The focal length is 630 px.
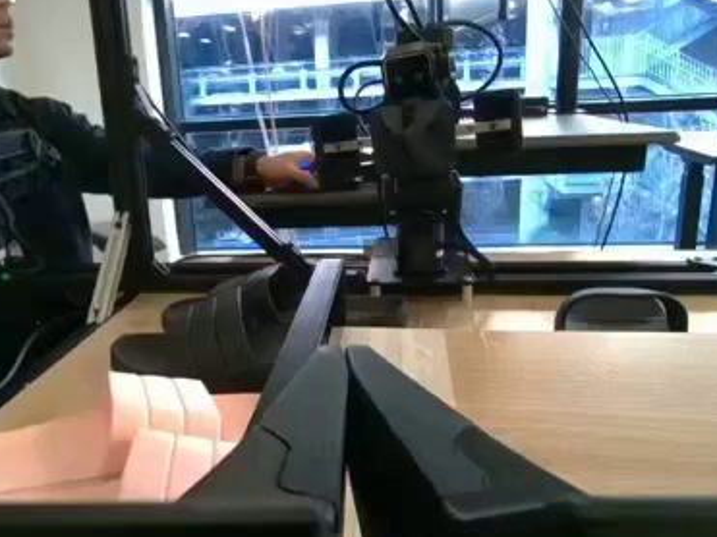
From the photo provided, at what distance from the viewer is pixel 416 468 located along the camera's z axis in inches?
2.61

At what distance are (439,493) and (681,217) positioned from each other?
3.072m

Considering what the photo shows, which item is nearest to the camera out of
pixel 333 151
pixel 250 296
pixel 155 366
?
pixel 155 366

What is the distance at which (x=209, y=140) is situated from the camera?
141.15 inches

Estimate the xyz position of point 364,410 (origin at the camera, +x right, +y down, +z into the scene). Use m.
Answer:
(0.001, 0.019, 0.086)

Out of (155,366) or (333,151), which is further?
(333,151)

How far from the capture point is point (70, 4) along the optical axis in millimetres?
2962

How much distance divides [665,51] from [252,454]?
150.17 inches

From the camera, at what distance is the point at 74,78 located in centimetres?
305.6

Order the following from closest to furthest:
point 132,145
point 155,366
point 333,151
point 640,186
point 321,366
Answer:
point 321,366, point 155,366, point 132,145, point 333,151, point 640,186

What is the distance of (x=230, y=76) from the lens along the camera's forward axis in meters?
3.483

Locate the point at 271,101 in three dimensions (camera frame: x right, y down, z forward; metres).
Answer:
(-0.499, -0.947, 3.504)

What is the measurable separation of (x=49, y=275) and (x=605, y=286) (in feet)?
2.324

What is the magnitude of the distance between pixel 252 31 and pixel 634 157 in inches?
109.21

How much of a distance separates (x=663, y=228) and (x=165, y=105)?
275.1 cm

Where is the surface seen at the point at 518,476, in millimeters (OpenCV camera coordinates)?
(16, 21, 65)

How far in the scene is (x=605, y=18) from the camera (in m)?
3.326

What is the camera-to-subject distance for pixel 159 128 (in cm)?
73.6

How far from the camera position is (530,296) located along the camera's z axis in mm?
754

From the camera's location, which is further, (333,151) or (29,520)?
(333,151)

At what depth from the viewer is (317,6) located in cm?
332.5

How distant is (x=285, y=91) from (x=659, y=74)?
1.963 meters

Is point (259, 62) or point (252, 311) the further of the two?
point (259, 62)
